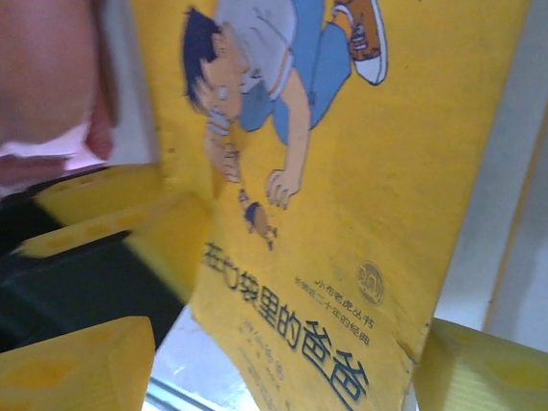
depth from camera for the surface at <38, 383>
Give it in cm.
6.9 cm

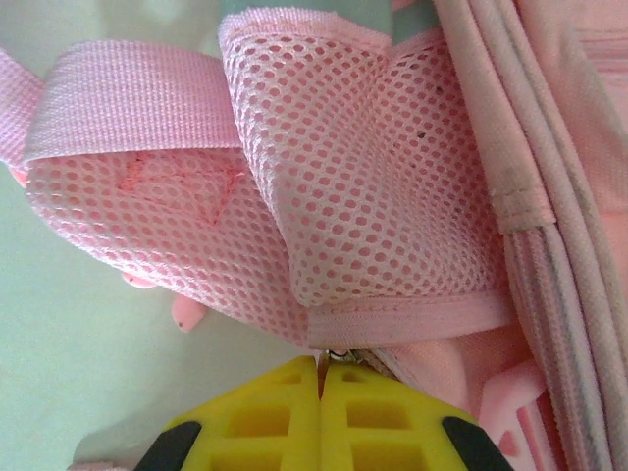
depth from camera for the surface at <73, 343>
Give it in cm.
12.5 cm

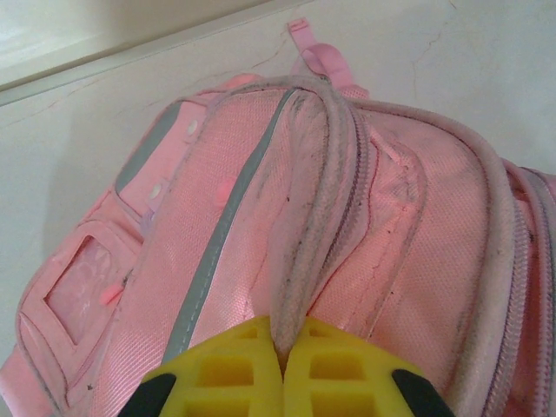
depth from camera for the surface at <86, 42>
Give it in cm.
43.5 cm

